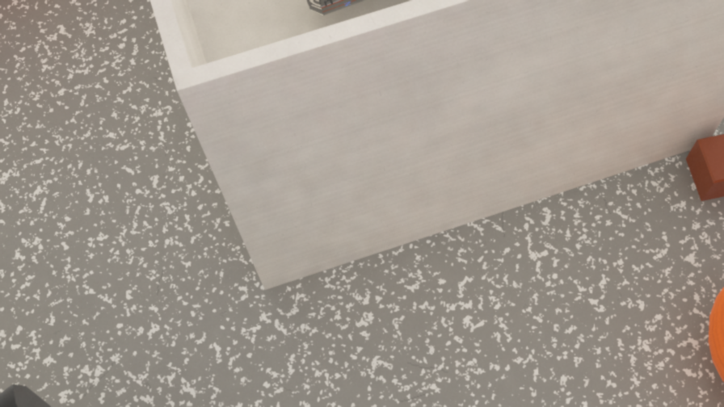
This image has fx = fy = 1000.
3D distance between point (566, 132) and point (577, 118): 0.012 m
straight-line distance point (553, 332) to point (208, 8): 0.282 m
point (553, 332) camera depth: 0.523 m
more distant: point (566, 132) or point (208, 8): Point (208, 8)
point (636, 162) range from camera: 0.550 m
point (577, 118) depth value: 0.468 m
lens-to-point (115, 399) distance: 0.520 m
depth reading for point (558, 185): 0.542 m
